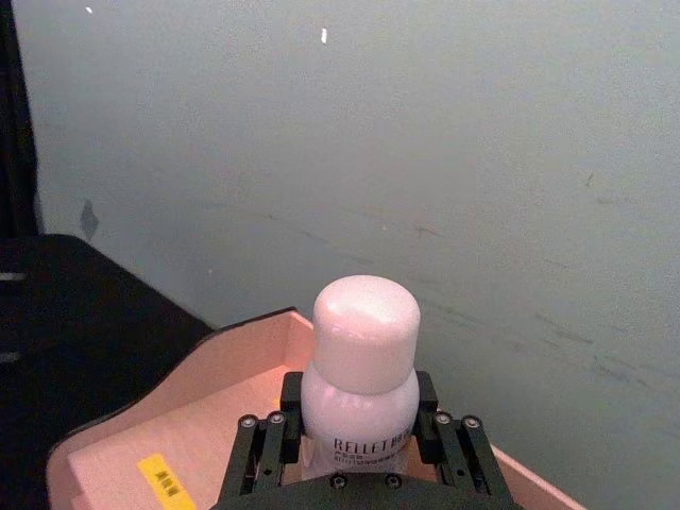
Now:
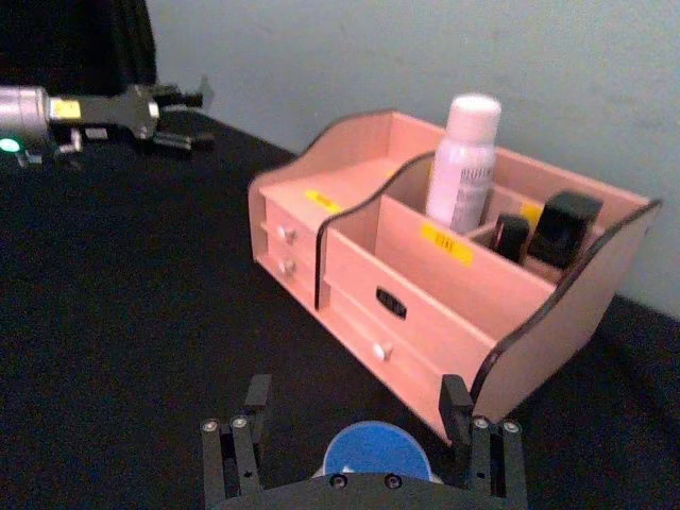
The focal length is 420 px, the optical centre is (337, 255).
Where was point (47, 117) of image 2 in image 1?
out of view
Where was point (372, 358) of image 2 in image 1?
out of view
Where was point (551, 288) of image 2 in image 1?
out of view
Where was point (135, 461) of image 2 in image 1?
out of view
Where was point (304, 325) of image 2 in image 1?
out of view
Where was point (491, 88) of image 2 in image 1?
[416, 289]
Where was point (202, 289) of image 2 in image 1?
out of view
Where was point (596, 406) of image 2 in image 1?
out of view
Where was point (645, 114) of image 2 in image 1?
[608, 362]
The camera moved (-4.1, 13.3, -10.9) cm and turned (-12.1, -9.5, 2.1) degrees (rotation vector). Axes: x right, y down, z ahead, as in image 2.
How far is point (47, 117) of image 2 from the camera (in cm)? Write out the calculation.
In image 1: out of view, so can't triangulate
Depth ~ 38.7 cm
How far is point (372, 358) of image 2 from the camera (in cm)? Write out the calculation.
In image 1: out of view, so can't triangulate
Depth ~ 33.3 cm
